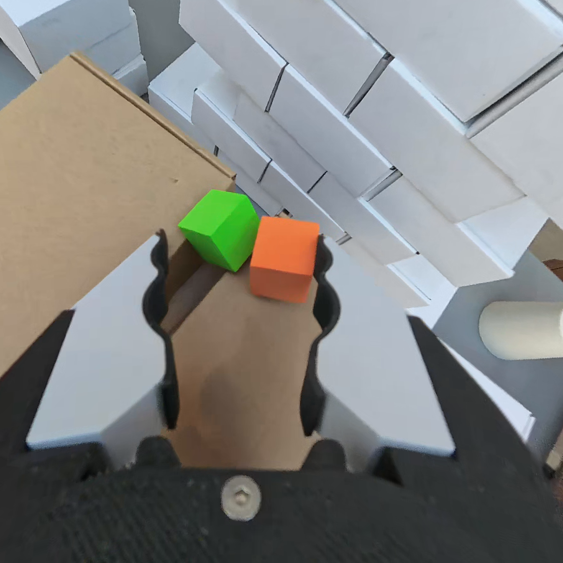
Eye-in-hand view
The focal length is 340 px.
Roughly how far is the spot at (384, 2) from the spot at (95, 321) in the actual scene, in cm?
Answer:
20.0
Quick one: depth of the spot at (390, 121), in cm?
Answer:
21.6
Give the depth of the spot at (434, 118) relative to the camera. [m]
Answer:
0.197
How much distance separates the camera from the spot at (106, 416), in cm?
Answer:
6.2
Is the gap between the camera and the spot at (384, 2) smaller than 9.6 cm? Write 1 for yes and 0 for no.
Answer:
0
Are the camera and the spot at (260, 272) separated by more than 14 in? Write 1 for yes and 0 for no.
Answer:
0
